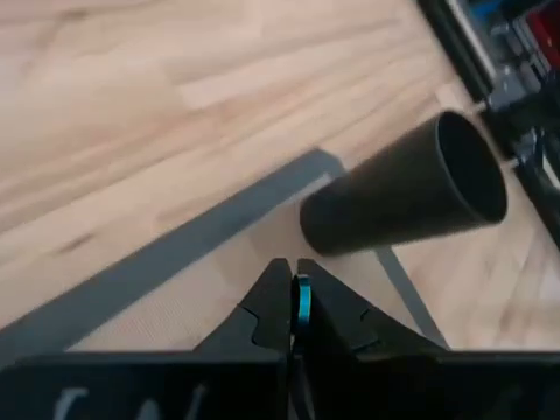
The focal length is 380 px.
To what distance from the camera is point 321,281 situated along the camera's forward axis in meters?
0.088

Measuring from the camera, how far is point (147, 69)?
0.879 ft

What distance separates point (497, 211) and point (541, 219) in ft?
1.714

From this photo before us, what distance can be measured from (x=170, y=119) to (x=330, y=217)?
137mm

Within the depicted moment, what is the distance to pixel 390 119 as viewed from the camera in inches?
17.94

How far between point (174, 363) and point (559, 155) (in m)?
4.453

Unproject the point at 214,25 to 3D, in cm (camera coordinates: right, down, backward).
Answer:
(-5.7, -16.0, -32.4)

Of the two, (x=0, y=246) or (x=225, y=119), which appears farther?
(x=225, y=119)

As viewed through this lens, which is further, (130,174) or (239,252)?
(239,252)

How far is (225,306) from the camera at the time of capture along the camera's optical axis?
0.815 feet

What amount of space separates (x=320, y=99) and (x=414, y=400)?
36.8 cm

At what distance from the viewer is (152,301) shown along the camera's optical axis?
0.219m

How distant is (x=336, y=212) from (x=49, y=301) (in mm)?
191

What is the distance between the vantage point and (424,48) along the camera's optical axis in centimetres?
58.6

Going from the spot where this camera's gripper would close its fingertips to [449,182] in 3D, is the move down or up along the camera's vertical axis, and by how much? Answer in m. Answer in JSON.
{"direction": "up", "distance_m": 0.035}

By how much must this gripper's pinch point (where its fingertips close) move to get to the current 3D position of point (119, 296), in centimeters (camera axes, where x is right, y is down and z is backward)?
(-9.6, 2.9, -9.9)

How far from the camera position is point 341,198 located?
27.7 cm

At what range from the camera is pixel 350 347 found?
61mm

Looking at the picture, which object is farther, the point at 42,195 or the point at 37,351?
the point at 42,195

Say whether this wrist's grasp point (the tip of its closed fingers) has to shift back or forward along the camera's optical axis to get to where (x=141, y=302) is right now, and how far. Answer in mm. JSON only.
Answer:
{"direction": "forward", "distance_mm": 106}

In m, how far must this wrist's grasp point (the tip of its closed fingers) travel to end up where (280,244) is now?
0.184

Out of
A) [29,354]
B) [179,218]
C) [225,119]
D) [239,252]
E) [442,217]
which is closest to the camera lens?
[29,354]

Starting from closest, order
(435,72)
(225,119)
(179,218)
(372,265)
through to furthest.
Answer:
(179,218) < (225,119) < (372,265) < (435,72)

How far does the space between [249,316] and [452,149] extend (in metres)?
0.240

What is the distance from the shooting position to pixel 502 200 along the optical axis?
248 mm

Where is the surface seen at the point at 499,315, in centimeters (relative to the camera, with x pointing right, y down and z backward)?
(26.7, 12.9, -46.9)

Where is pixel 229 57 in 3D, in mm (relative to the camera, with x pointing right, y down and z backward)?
(-44, -130, -323)
